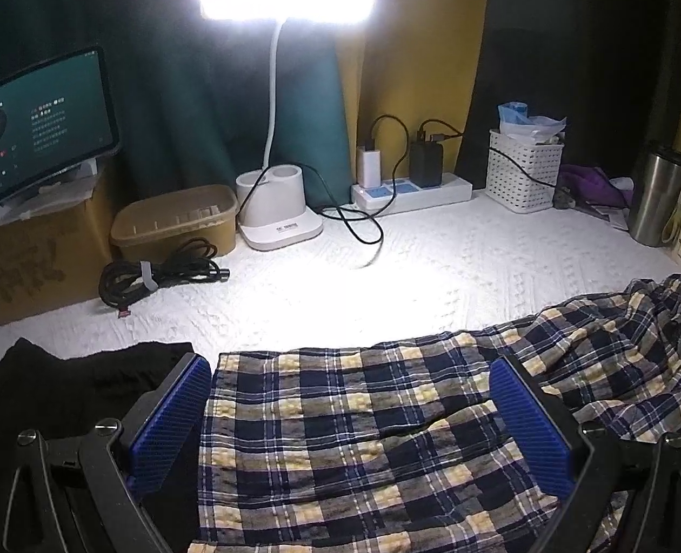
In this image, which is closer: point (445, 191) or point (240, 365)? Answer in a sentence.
Comparing how far point (445, 191) and point (240, 365) are from the camera, the nearer is point (240, 365).
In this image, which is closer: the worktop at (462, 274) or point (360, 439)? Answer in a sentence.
Comparing how far the worktop at (462, 274) and point (360, 439) are from the camera, the nearer is point (360, 439).
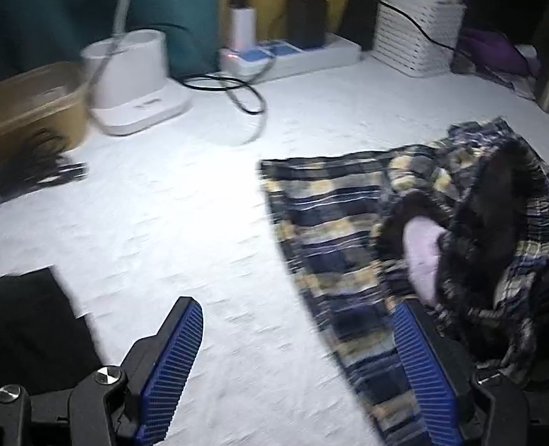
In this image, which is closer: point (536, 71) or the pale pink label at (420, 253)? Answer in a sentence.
Comparing how far point (536, 71) and the pale pink label at (420, 253) are from the camera, the nearer is the pale pink label at (420, 253).
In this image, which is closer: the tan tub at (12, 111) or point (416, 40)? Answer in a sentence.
Comparing how far the tan tub at (12, 111) and point (416, 40) are from the camera, the nearer is the tan tub at (12, 111).
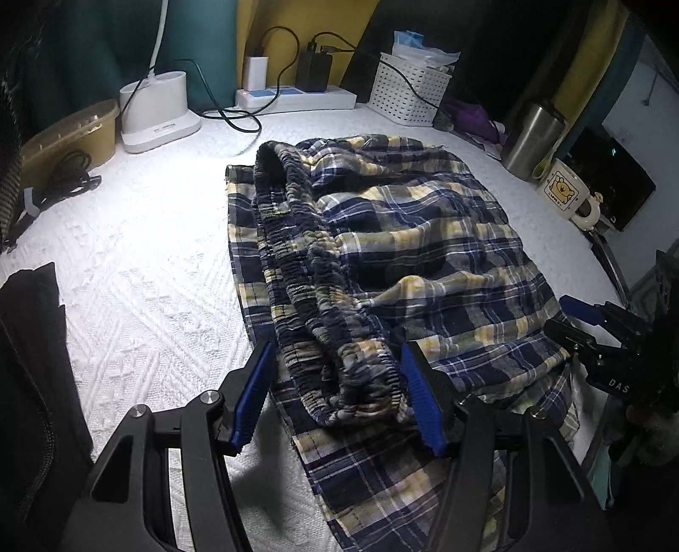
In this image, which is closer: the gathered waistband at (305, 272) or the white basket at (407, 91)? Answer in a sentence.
Comparing how far the gathered waistband at (305, 272) and the white basket at (407, 91) are from the camera, the nearer is the gathered waistband.
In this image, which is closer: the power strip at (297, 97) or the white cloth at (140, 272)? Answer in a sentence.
Comparing how far the power strip at (297, 97) and the white cloth at (140, 272) are from the camera, the nearer is the white cloth.
